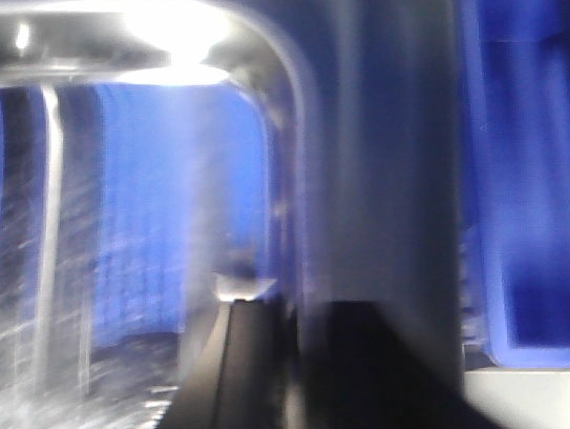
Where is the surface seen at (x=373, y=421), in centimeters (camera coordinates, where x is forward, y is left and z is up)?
(7.2, -1.2, -2.8)

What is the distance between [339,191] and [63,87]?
0.355 ft

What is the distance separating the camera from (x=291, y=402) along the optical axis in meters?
0.10

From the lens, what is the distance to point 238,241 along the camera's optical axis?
17.6 cm

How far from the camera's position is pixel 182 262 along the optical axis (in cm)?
18.0

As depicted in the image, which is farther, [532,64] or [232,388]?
[532,64]

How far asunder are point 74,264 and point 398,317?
0.12 meters

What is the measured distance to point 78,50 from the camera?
0.17 meters

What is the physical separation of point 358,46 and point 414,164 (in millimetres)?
36

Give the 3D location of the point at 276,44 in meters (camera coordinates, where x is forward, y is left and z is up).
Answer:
(0.143, 0.002, 0.047)

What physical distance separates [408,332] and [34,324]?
5.05 inches

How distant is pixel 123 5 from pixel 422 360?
0.12 metres

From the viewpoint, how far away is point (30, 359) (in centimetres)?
18.0

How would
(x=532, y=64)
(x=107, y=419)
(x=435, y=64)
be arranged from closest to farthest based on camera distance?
(x=435, y=64)
(x=107, y=419)
(x=532, y=64)

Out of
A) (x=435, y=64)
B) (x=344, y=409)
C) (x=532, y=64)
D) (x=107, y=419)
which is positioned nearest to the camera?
(x=344, y=409)

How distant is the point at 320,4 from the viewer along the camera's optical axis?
140mm

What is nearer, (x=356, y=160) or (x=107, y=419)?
(x=356, y=160)

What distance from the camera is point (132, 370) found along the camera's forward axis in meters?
0.17

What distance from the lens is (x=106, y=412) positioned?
17.2 cm

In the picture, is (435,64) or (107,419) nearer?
(435,64)

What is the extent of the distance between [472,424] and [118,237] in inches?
5.63

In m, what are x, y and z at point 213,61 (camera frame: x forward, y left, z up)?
(0.168, 0.023, 0.050)

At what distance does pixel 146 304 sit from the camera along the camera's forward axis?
0.585 feet
